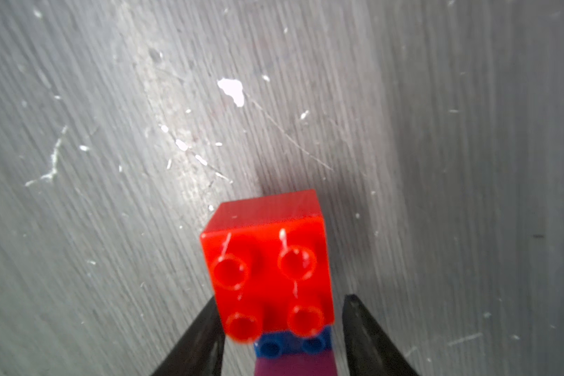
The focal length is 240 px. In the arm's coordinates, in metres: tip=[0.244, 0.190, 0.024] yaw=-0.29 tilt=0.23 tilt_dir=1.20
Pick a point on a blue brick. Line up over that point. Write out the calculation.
Blue brick: pixel (290, 345)
Where the gripper would land: (293, 283)
Error right in the image ≈ -0.002 m
Error up in the image ≈ -0.007 m
Image right, in the arm's axes = (cos(yaw), sin(yaw)) = (cos(-0.29), sin(-0.29)) = (0.958, -0.286)
Image up, in the arm's axes = (-sin(yaw), cos(yaw)) = (0.286, 0.958)
Move = error right · image right + error up · image up = -0.002 · (0.958, -0.286) + (-0.007) · (0.286, 0.958) = (-0.004, -0.006) m
Goal = tip + move = (0.244, 0.190) + (-0.004, -0.006) = (0.240, 0.184) m
Length of the move = √((-0.004)² + (-0.006)²) = 0.007 m
Lined up before moving (within 0.02 m)? 0.007 < 0.02, so yes
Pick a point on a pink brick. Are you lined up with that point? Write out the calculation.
Pink brick: pixel (294, 367)
Where the gripper would land: (293, 283)
Error right in the image ≈ 0.000 m
Error up in the image ≈ -0.010 m
Image right, in the arm's axes = (cos(yaw), sin(yaw)) = (cos(-0.29), sin(-0.29)) = (0.958, -0.286)
Image up, in the arm's axes = (-sin(yaw), cos(yaw)) = (0.286, 0.958)
Move = error right · image right + error up · image up = 0.000 · (0.958, -0.286) + (-0.010) · (0.286, 0.958) = (-0.003, -0.010) m
Goal = tip + move = (0.244, 0.190) + (-0.003, -0.010) = (0.241, 0.180) m
Length of the move = √((-0.003)² + (-0.010)²) = 0.010 m
Lined up (within 0.02 m)? 0.010 < 0.02, so yes
